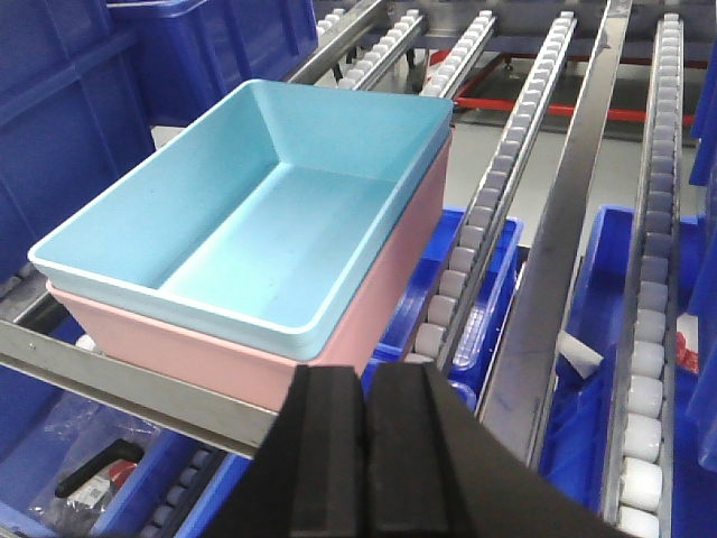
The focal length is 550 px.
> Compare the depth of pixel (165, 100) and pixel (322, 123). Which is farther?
The more distant is pixel (165, 100).
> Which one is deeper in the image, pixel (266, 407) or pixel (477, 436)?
Farther: pixel (266, 407)
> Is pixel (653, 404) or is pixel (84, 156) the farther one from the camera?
That would be pixel (84, 156).
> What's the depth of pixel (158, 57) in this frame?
The depth is 27.5 inches.
